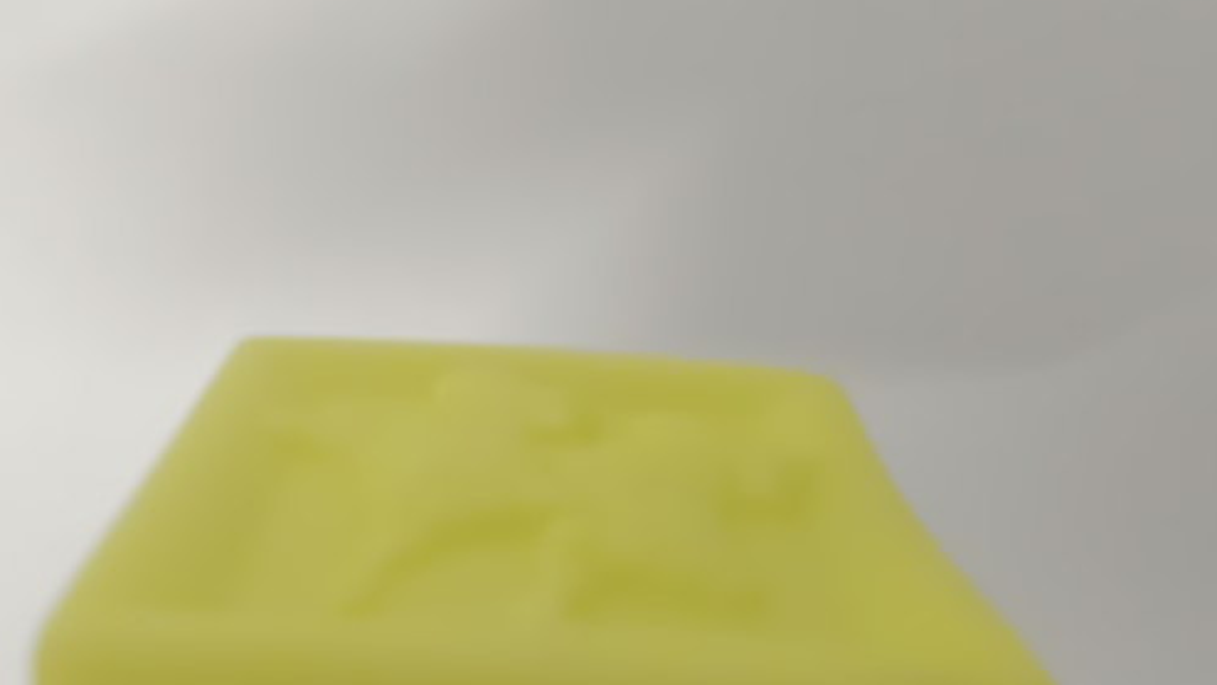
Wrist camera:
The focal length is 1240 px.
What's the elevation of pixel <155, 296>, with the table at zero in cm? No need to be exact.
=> 0
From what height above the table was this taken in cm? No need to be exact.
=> 19
